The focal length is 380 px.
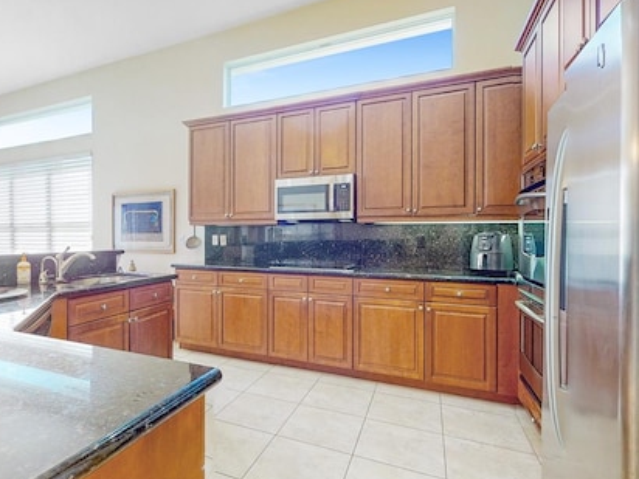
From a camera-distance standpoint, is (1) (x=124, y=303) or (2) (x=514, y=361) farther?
(2) (x=514, y=361)

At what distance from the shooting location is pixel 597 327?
125 cm

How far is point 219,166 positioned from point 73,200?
8.26 ft

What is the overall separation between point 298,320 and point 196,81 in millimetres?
2882

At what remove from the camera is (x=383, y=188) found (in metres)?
3.25

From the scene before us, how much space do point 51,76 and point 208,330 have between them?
4221 millimetres

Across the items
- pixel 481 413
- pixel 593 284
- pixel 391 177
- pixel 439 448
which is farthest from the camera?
pixel 391 177

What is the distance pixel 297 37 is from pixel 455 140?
1.88 meters

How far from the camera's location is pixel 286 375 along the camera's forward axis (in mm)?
3086

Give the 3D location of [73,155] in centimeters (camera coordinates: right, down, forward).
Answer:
(-334, -114, 455)

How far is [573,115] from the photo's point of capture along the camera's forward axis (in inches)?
57.8

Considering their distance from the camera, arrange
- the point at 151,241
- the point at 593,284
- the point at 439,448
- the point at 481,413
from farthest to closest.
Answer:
the point at 151,241, the point at 481,413, the point at 439,448, the point at 593,284

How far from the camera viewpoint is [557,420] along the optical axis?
1.55 metres

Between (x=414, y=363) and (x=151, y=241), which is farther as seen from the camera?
(x=151, y=241)

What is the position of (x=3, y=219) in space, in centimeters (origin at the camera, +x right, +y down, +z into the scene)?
(-479, -31, 490)

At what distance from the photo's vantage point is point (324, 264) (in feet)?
11.9

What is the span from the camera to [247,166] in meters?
3.58

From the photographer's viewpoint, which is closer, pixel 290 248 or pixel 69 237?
pixel 290 248

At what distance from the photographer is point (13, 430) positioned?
0.49 m

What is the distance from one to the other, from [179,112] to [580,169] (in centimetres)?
388

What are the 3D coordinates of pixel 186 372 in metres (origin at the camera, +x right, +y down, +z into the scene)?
(-0.29, 0.29, 0.78)

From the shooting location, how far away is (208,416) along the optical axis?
2.35 m

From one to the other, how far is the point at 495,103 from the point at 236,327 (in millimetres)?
2720
